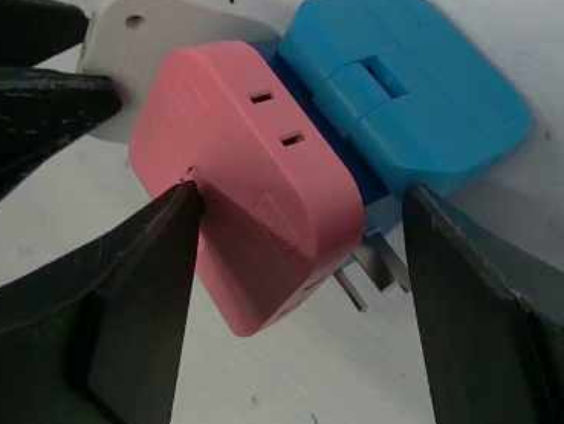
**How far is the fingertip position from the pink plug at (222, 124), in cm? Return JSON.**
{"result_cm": 2.9}

